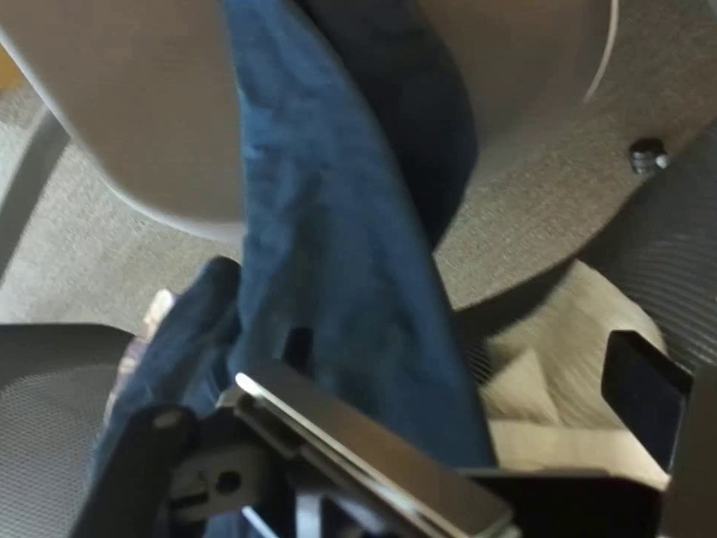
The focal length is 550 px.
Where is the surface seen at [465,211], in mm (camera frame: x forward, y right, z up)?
(1258, 246, 131)

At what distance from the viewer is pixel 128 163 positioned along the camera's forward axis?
0.510m

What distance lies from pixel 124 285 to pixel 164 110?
125.0 cm

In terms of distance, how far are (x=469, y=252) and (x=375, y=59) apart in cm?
101.6

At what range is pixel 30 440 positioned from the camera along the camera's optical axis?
14.64 inches

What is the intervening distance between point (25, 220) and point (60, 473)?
9.98 inches

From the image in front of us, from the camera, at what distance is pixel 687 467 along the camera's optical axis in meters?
0.088

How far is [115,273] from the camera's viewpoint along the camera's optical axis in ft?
5.188

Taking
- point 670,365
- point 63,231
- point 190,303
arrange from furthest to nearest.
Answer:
point 63,231
point 190,303
point 670,365

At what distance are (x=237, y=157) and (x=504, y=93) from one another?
23.1 centimetres

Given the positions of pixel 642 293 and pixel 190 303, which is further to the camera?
pixel 190 303

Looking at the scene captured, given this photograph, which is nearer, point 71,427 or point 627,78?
point 71,427

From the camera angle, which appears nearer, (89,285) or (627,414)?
(627,414)

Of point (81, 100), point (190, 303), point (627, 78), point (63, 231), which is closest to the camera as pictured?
point (190, 303)

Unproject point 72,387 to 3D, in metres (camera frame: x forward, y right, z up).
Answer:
(0.399, -0.208, -0.086)

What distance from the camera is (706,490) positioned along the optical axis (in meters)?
0.081

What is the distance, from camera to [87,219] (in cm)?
149.2

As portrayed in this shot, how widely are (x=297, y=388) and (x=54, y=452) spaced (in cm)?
33.8

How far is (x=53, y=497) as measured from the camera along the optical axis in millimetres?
359

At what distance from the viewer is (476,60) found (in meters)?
0.406

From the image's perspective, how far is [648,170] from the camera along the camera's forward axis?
3.638ft

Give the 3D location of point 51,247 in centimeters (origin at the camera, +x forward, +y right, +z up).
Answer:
(156.9, -87.7, 6.1)

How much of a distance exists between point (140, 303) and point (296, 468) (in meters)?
1.660
